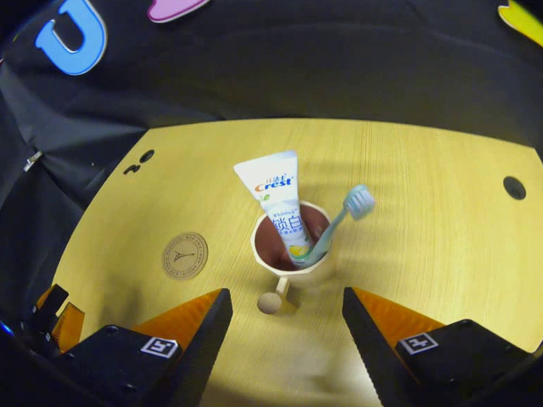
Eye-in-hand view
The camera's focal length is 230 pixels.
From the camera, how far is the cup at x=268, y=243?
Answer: about 9.0 inches
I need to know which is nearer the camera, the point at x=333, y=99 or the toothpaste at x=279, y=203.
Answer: the toothpaste at x=279, y=203
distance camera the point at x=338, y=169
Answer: about 13.9 inches
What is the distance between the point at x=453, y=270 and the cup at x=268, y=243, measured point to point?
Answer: about 9.4 inches
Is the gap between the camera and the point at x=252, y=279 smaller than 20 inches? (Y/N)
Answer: Y
